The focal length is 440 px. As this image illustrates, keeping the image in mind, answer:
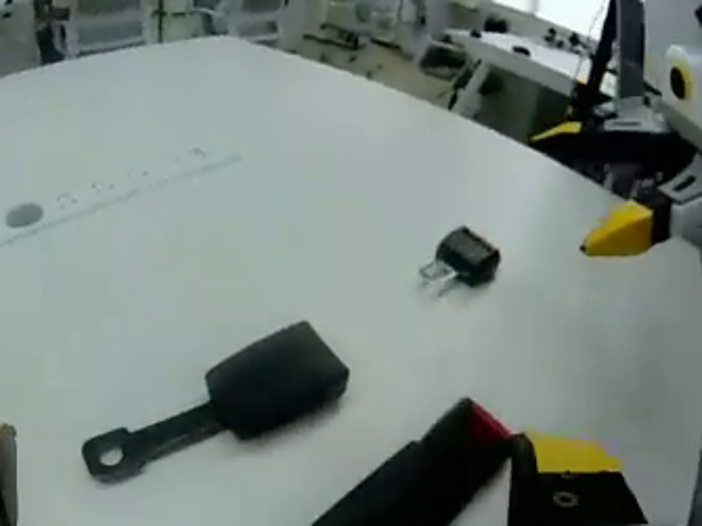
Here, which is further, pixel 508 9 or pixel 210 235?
pixel 508 9

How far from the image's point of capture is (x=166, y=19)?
2716 millimetres

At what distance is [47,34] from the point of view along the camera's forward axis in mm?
2071

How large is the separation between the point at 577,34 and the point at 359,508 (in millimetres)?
3868

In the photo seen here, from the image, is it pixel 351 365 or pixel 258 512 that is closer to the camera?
pixel 258 512

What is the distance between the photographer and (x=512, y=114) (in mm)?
2312

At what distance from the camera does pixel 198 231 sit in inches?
14.54

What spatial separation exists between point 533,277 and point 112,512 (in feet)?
1.283

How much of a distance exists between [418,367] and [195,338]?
0.153m

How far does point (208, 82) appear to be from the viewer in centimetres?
68.9

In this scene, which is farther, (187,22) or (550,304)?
(187,22)

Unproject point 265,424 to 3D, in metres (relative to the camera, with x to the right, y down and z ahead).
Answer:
(-0.045, 0.092, 0.236)

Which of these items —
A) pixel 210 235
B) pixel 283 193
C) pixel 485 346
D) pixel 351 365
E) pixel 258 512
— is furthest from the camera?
pixel 283 193

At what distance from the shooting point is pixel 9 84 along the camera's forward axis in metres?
0.591

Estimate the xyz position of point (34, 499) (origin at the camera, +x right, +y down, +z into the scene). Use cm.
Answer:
(-15.6, 13.3, 16.6)

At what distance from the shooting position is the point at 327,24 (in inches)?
143.41

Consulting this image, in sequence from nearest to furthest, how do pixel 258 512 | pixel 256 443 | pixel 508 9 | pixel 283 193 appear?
pixel 258 512 → pixel 256 443 → pixel 283 193 → pixel 508 9

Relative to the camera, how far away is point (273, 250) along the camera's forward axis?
37.0cm

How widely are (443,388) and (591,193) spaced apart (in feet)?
1.573

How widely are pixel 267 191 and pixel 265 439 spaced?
0.269 meters

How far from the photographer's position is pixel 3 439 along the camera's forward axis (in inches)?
2.99

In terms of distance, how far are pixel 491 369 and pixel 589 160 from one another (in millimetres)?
176

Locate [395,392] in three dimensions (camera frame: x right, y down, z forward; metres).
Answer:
(0.031, 0.085, 0.282)
